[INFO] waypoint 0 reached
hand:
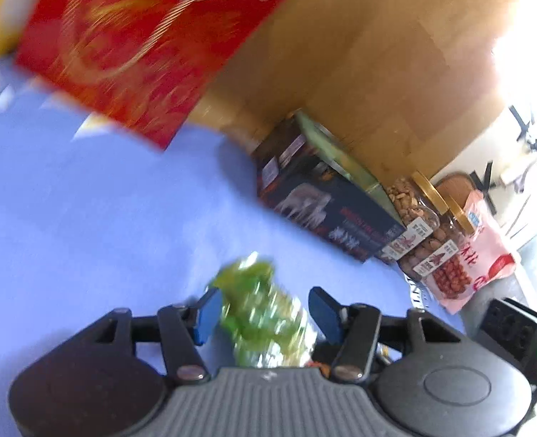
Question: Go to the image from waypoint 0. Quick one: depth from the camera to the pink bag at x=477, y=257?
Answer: Depth: 0.435m.

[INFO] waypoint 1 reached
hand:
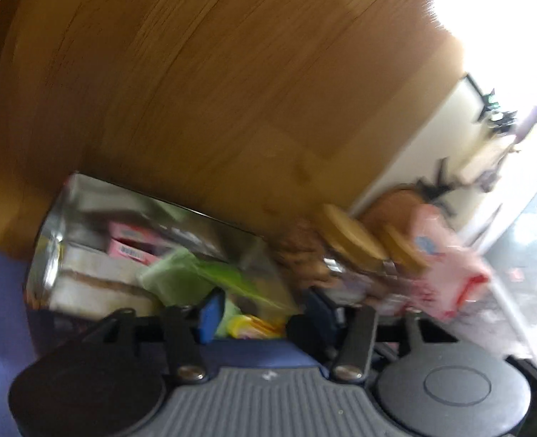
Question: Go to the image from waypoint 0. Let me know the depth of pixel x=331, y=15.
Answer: Close to 0.251m.

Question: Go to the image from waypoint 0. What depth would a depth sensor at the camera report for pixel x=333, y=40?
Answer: Maybe 0.275m.

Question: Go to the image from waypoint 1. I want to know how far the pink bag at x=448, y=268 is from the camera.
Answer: It's 0.343m away.

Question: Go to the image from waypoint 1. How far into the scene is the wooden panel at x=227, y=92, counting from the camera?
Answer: About 0.186m.

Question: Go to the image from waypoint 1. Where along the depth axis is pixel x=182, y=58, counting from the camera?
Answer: 0.157m from the camera.

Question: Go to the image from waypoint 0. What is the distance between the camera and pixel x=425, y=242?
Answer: Looks like 0.428m.

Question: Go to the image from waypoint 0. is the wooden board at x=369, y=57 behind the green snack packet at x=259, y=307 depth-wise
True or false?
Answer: True

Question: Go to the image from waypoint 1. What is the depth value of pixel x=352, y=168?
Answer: Somewhere near 0.284m.

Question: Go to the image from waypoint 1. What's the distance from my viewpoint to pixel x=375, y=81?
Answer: Estimated at 0.210m.

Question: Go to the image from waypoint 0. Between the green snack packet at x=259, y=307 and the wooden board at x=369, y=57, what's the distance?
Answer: Roughly 0.333m.

